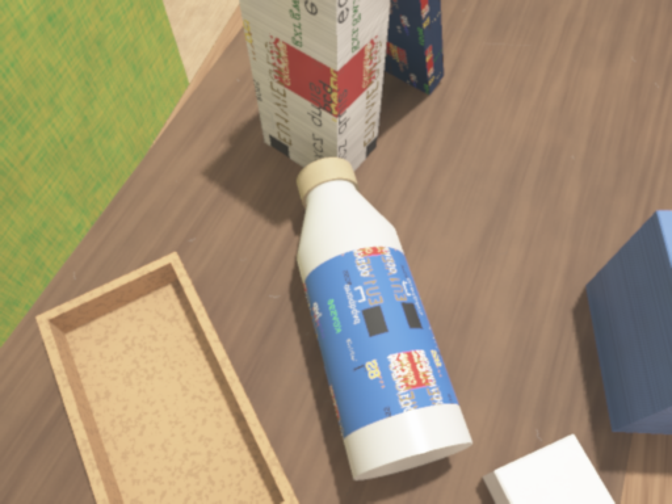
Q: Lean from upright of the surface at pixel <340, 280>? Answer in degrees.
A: 65 degrees
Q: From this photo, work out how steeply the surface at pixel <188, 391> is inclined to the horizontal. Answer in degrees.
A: 0 degrees
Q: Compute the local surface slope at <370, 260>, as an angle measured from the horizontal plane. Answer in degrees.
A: 11 degrees
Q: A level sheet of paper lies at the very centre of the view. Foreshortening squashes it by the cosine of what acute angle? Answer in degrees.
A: 28 degrees
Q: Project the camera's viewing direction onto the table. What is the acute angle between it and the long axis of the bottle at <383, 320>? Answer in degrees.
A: 14 degrees
